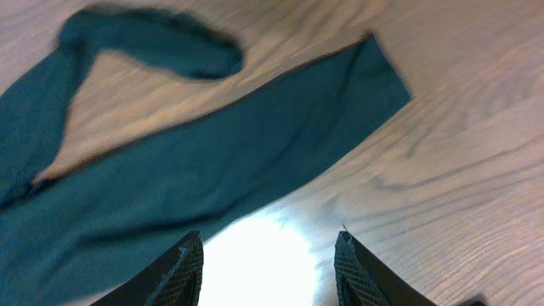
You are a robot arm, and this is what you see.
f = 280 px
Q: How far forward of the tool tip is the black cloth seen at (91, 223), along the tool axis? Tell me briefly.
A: 208 millimetres or so.
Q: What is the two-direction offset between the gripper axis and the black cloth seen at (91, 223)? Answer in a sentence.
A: The gripper should go 231 millimetres to the left and 160 millimetres down.
